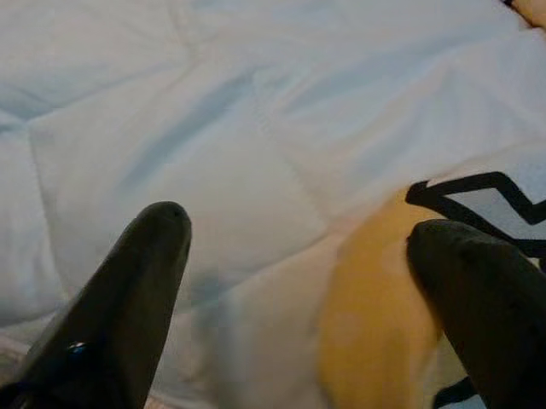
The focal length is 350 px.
Prompt: Measure the white sheet at (x=196, y=128) to the surface at (x=439, y=232), straight line.
A. 4.1 inches
B. 7.2 inches
Response: A. 4.1 inches

Prompt: Measure the surface at (x=357, y=96) to the surface at (x=316, y=42), straight line.
A. 2.9 inches
B. 1.7 inches
Response: B. 1.7 inches

Prompt: Measure the surface at (x=525, y=329) to the surface at (x=528, y=63), straight line.
A. 60.4 inches
B. 14.3 inches
C. 29.4 inches
D. 7.0 inches
Response: D. 7.0 inches

Prompt: Measure the surface at (x=115, y=268) to the surface at (x=374, y=70), straight line.
A. 3.5 inches
B. 1.2 inches
C. 6.0 inches
D. 2.1 inches
Response: C. 6.0 inches

Prompt: How far is the surface at (x=374, y=70) from me, looking through this camera?
A. 11.4 inches
B. 6.7 inches
C. 19.2 inches
Response: B. 6.7 inches

Prompt: Camera distance of the surface at (x=528, y=63)?
A. 7.1 inches
B. 13.6 inches
Response: A. 7.1 inches

